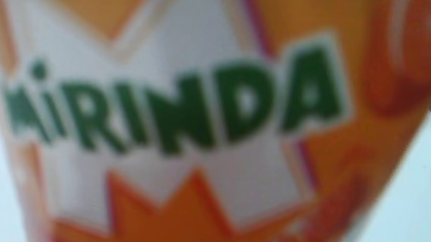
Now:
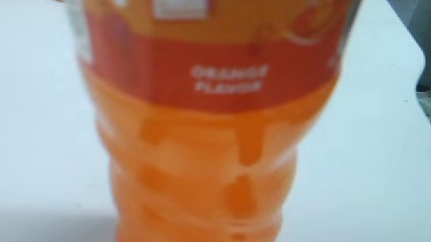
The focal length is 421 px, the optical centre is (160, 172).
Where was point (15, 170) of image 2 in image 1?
out of view
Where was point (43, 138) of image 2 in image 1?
[6, 224]
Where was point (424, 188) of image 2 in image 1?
out of view
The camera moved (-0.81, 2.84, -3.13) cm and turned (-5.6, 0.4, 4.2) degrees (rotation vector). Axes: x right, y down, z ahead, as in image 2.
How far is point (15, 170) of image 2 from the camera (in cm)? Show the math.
Match in image 1: out of view, so can't triangulate
Estimated depth ≈ 21.4 cm
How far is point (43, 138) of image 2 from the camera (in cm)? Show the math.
Match in image 1: (6, 224)
Lens distortion: small
Without the rotation = (6, 224) rotated by (5.6, -0.4, -4.2) degrees = (7, 194)
Disparity in y = 194 − 138 = 56 px
Pixels from centre = 194 − 172 = 22 px
Depth = (focal length × move down − pixels from centre × move ahead) ÷ disparity = (421 × 2.84 − 22 × (-3.13)) ÷ 56 = (1195.64 − (-68.86)) ÷ 56 = 1264.5 ÷ 56 = 22.6 cm
